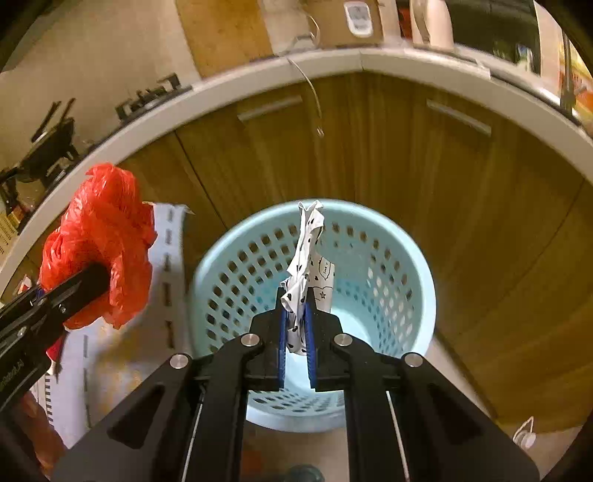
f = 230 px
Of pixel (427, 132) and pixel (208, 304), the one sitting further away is pixel (427, 132).
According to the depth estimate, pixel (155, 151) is 37.5 centimetres from the camera.
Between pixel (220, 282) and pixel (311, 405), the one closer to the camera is pixel (311, 405).
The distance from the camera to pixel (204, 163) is 44.8 centimetres.
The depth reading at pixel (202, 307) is 25.3 centimetres.
